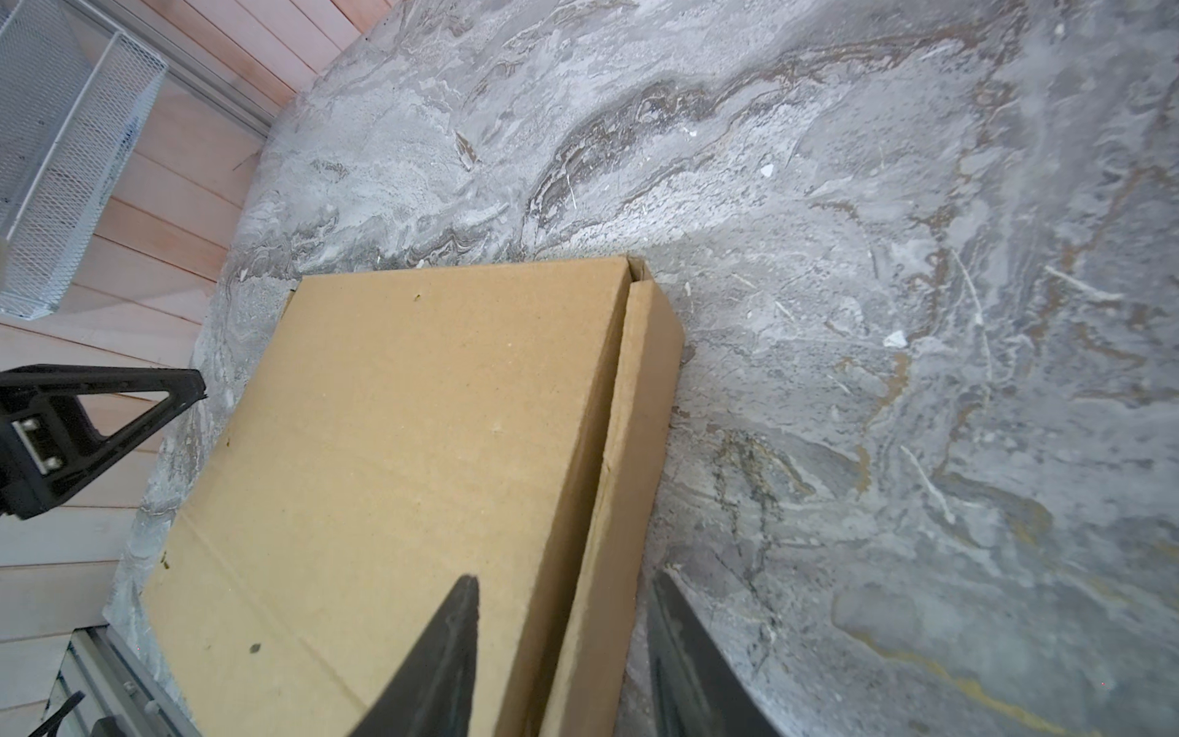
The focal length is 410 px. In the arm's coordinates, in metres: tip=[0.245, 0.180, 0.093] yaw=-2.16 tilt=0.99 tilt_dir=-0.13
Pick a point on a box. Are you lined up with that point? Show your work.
Box: pixel (415, 446)
Where the gripper would land, going straight down: (677, 571)
Offset right in the image: about -0.089 m
Offset up in the image: about 0.046 m
Image right, in the arm's axes = (cos(yaw), sin(yaw)) = (cos(-2.16), sin(-2.16)) = (-0.556, -0.831)
Image up, in the arm's axes = (-sin(yaw), cos(yaw)) = (0.831, -0.556)
Move = offset right * image right + offset up * image up = -0.089 * (-0.556, -0.831) + 0.046 * (0.831, -0.556) = (0.088, 0.048) m
New position = tip + move = (0.245, 0.180) + (0.088, 0.048) = (0.333, 0.228) m
Length of the move = sqrt(0.088^2 + 0.048^2) = 0.100 m
Lined up (within 0.02 m)? 0.100 >= 0.02, so no
